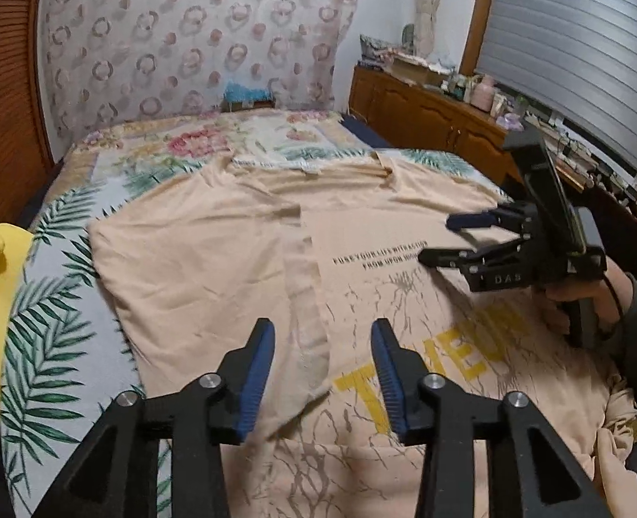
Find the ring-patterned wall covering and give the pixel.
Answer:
[180,31]

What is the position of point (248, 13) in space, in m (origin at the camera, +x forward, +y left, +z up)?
(1.395, 0.482, 1.654)

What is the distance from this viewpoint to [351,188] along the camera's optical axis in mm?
325

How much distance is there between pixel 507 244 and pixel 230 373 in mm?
202

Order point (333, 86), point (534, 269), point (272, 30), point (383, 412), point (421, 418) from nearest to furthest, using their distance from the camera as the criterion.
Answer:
point (421, 418) → point (383, 412) → point (534, 269) → point (272, 30) → point (333, 86)

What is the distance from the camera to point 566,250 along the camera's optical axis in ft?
0.51

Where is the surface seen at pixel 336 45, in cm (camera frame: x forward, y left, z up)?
(176.0, -13.2, 161.7)

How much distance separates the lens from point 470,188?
1.224 ft

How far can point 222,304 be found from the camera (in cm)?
18.7

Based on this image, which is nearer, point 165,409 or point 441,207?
point 165,409

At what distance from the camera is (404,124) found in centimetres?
171.7

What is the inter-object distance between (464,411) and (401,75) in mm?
2073

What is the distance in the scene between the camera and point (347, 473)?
117 mm

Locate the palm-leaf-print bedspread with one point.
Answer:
(45, 331)

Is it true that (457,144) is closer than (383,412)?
No

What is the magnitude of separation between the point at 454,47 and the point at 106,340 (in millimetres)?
2378

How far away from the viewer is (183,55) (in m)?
1.42

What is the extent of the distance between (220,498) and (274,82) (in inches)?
88.76

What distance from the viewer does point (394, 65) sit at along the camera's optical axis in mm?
1638
